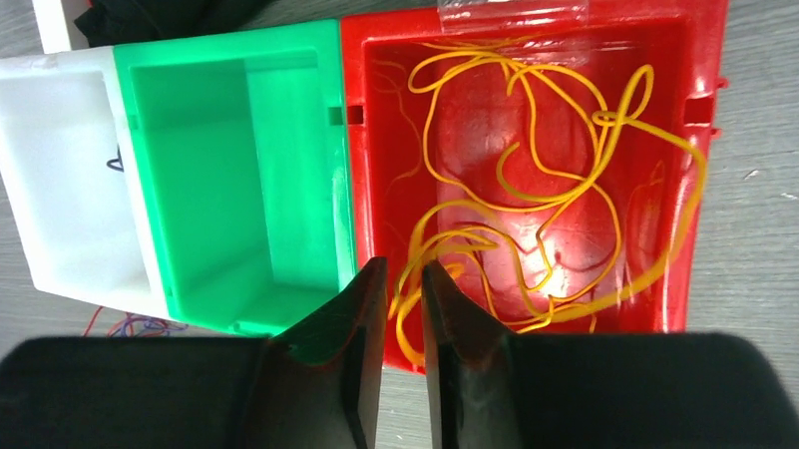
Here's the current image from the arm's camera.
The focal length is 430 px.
A vertical line starts at the photo's centre and slides sideways. To reach a side edge without ever crossing the white plastic bin @ x=59, y=112, which way should it slide, right or left?
Answer:
right
Would it be wrong to say the green bin @ x=231, y=95 is in the left half of the picture?
Answer:
no
Is the white plastic bin @ x=59, y=112 less or more of a hazard to an arm working on the left side of the view than to one on the right?
Answer:
more
